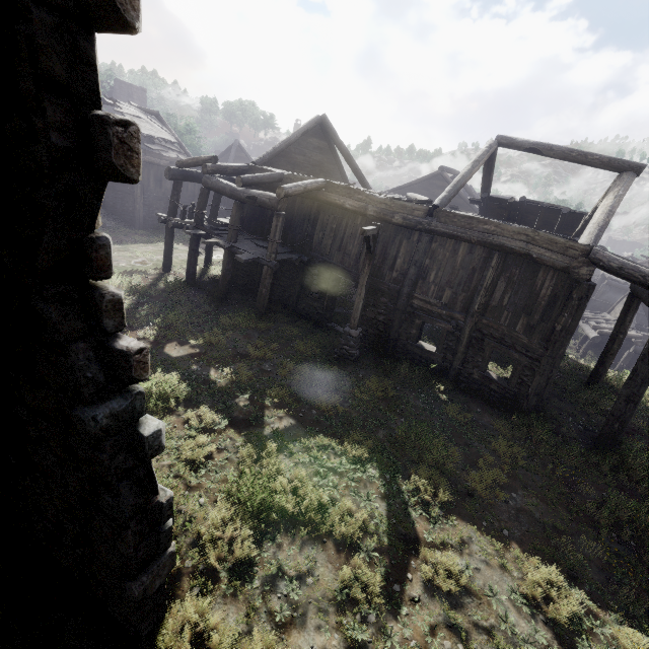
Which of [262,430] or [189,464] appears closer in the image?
[189,464]

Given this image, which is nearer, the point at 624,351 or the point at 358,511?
the point at 358,511

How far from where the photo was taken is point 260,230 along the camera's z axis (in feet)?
50.8

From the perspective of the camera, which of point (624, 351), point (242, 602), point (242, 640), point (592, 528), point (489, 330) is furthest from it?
point (624, 351)

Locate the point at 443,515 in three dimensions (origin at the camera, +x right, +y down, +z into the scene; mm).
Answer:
(2391, 3836, 6512)

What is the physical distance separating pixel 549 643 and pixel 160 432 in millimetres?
6397

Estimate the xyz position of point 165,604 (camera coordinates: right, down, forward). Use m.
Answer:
(-1.94, 3.42, 3.96)

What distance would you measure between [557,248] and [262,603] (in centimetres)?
1068

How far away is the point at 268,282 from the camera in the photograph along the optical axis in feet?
42.1

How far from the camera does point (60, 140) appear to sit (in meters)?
1.98

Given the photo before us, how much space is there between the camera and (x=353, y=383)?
10289mm

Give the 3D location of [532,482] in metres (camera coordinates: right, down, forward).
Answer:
(5.02, 3.80, 7.82)

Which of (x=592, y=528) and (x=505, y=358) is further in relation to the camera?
(x=505, y=358)

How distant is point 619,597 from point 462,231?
914cm

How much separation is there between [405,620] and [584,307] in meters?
8.90

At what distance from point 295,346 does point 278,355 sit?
29.1 inches

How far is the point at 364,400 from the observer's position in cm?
961

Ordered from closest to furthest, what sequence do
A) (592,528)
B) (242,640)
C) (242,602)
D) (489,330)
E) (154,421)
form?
(154,421) < (242,640) < (242,602) < (592,528) < (489,330)

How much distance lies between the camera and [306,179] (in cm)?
1347

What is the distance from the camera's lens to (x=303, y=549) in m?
5.45

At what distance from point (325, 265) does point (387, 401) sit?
643 centimetres

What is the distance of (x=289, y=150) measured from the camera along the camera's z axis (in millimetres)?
17094

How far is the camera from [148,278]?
51.8 ft
